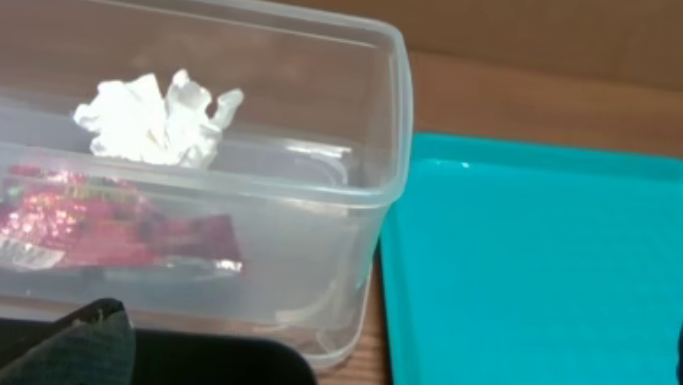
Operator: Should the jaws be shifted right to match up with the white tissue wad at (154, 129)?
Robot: nope
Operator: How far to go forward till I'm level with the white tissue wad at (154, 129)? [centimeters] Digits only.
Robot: 22.1
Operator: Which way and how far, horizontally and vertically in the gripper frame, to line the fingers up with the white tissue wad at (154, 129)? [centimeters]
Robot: left 14.5, down 7.2
